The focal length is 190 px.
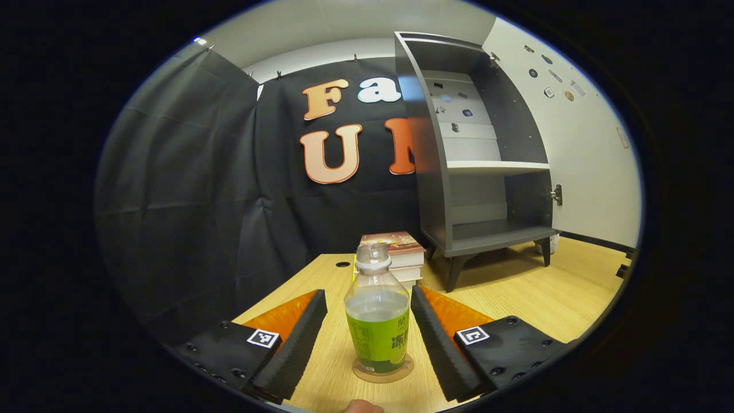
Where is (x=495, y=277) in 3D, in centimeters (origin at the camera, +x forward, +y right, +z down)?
(37.0, 35.0, 21.6)

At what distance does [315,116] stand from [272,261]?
2.767 ft

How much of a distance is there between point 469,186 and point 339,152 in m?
0.570

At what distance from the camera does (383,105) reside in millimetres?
749

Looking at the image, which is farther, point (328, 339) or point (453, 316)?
point (328, 339)

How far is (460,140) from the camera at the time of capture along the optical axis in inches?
23.09

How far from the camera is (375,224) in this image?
32.42 inches

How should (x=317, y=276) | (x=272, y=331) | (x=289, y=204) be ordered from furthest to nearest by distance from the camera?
1. (x=289, y=204)
2. (x=317, y=276)
3. (x=272, y=331)

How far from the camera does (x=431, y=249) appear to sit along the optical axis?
0.606 m

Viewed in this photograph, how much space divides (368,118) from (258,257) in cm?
88.5

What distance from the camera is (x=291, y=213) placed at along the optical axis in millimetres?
871

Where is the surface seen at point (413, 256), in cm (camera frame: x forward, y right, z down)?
(44.0, 12.0, 14.2)

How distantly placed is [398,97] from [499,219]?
30.64 inches

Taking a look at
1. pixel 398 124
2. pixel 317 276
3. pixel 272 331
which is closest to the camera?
pixel 272 331

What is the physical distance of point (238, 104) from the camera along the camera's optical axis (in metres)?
0.648

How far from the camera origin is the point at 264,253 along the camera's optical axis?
0.736 metres

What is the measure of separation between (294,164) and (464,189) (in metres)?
0.767

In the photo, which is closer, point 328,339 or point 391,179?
point 328,339

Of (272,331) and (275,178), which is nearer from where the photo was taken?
(272,331)

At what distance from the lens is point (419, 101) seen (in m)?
0.397

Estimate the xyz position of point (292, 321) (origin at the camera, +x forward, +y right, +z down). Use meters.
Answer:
(0.086, -0.045, 0.081)

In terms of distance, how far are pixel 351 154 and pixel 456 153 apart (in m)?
0.442

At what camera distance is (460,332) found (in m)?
0.063
